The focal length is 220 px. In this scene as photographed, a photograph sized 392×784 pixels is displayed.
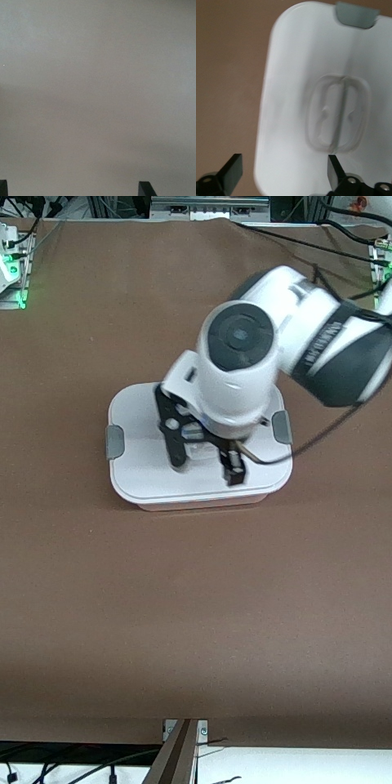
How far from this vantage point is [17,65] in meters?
0.576

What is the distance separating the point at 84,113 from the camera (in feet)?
1.938

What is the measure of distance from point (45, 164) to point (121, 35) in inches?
15.79

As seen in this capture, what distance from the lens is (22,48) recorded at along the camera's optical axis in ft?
1.877

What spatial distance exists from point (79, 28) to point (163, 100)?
11.30 inches

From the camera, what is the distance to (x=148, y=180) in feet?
2.002

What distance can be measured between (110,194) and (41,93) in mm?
339

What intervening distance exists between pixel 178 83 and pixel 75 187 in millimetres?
397

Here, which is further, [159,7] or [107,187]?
[107,187]

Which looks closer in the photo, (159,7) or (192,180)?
(159,7)

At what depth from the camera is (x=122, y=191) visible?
61.2 centimetres

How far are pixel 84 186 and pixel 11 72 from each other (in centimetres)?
36.5

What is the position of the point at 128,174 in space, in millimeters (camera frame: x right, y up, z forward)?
(83, -209, 608)

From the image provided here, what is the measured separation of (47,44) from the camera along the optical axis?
1.879 ft

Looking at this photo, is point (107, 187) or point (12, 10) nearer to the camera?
point (12, 10)

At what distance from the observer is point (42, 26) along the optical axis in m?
0.568

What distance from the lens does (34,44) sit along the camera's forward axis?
1.876 ft

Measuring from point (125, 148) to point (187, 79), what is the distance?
244 mm

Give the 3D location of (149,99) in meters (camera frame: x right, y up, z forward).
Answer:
(0.135, -0.005, 0.590)

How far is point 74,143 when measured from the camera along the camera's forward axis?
1.961 feet

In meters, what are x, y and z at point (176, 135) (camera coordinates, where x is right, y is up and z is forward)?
(0.209, -0.101, 0.600)
